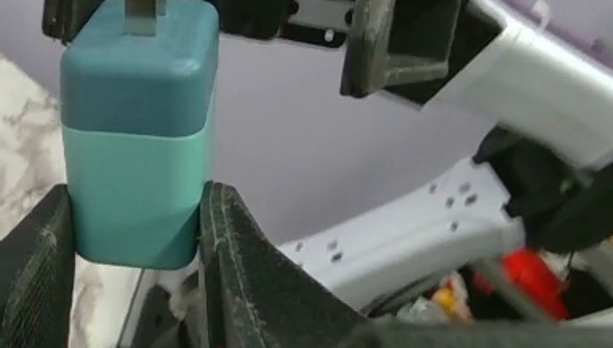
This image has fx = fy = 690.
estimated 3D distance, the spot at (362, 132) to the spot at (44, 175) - 36.7 cm.
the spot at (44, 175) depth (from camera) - 65.9 cm.
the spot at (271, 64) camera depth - 78.3 cm.
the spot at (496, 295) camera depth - 153.0 cm.
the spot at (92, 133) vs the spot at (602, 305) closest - The spot at (92, 133).
